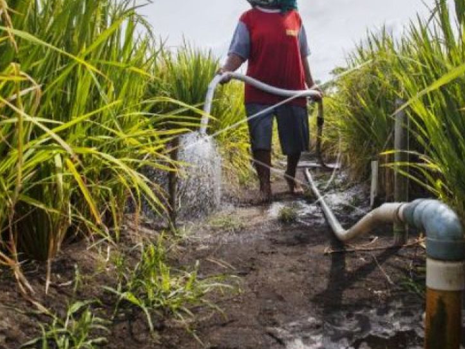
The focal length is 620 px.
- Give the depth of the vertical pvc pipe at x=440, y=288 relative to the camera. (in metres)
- 1.50m or so.
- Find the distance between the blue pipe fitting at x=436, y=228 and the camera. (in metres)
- Looks like 1.52m.
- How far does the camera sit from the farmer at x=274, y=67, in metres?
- 4.45m from the camera.
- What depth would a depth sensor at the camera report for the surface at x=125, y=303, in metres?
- Around 1.91m.
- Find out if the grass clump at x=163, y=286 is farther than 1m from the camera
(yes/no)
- yes
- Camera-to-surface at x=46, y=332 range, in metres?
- Around 1.62m.
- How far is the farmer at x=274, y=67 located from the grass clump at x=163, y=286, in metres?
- They're about 2.70m apart.
